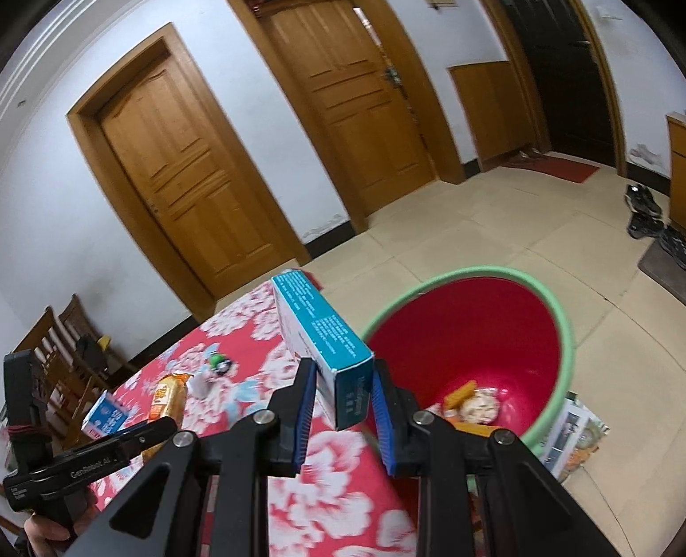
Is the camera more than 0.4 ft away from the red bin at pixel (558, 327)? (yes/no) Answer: Yes.
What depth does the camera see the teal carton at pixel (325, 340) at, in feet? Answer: 0.4
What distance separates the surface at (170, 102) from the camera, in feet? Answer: 4.3
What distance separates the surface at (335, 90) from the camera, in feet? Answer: 5.3
